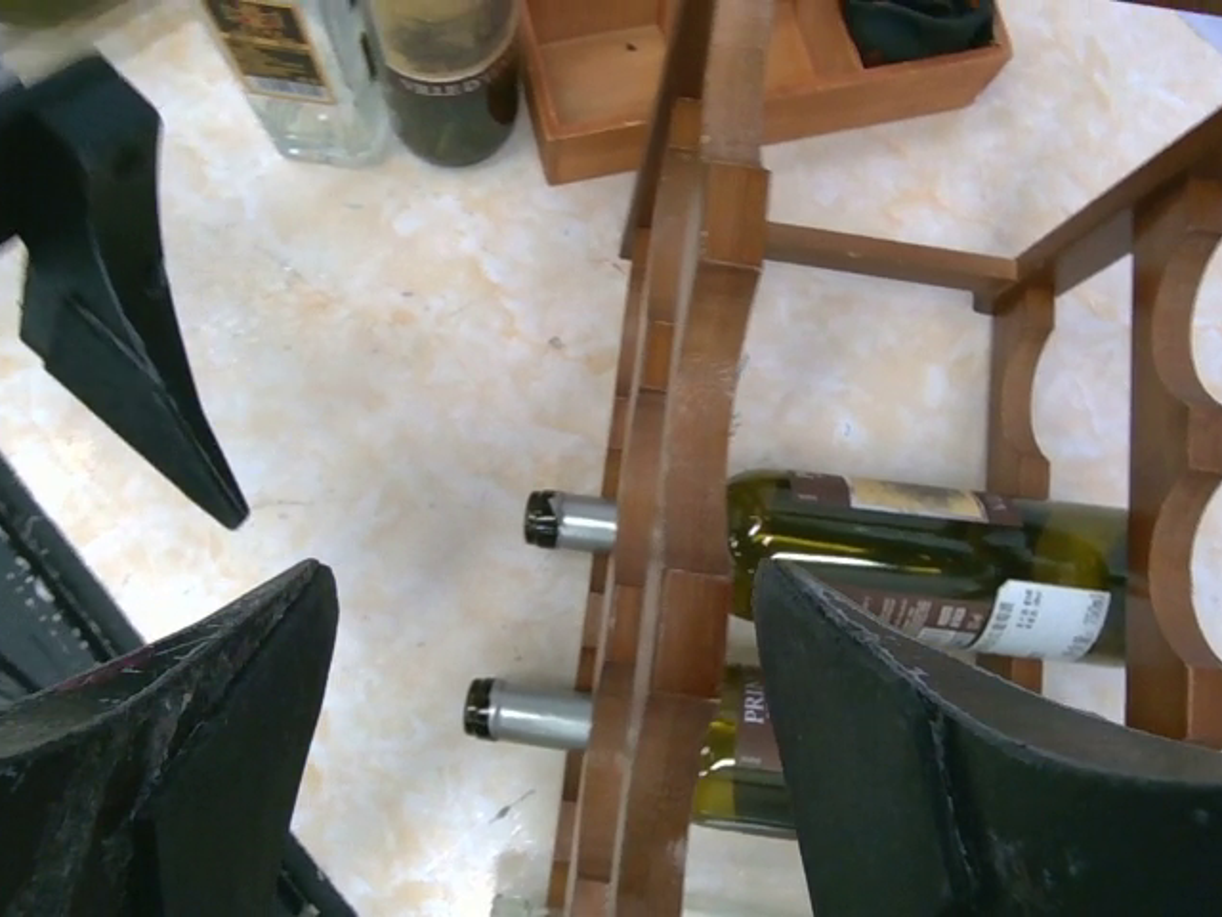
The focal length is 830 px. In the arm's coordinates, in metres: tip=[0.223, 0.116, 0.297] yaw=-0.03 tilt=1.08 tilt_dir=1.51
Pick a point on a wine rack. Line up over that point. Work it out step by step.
Wine rack: pixel (705, 237)
Where the gripper would land: (522, 621)
Offset right in the image: about 0.037 m
Offset up in the image: about 0.078 m
Image right, in the arm's axes = (cos(yaw), sin(yaw)) = (cos(-0.03), sin(-0.03)) = (1.000, -0.030)
Image up, in the arm's axes = (-sin(yaw), cos(yaw)) = (0.030, 1.000)
Move = offset right * image right + offset up * image up = 0.037 * (1.000, -0.030) + 0.078 * (0.030, 1.000) = (0.039, 0.077) m
New position = tip + move = (0.223, 0.116) + (0.039, 0.077) = (0.262, 0.193) m
Length of the move = sqrt(0.039^2 + 0.077^2) = 0.086 m
Lined up before moving (within 0.02 m)? 0.086 >= 0.02, so no
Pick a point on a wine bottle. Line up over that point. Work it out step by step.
Wine bottle: pixel (991, 572)
Where the gripper would land: (522, 621)
Offset right in the image: about 0.201 m
Offset up in the image: about 0.019 m
Image right, in the arm's axes = (cos(yaw), sin(yaw)) = (cos(-0.03), sin(-0.03)) = (1.000, -0.030)
Image up, in the arm's axes = (-sin(yaw), cos(yaw)) = (0.030, 1.000)
Move = offset right * image right + offset up * image up = 0.201 * (1.000, -0.030) + 0.019 * (0.030, 1.000) = (0.202, 0.013) m
New position = tip + move = (0.223, 0.116) + (0.202, 0.013) = (0.425, 0.129) m
Length of the move = sqrt(0.202^2 + 0.013^2) = 0.202 m
Lined up before moving (within 0.02 m)? 0.202 >= 0.02, so no
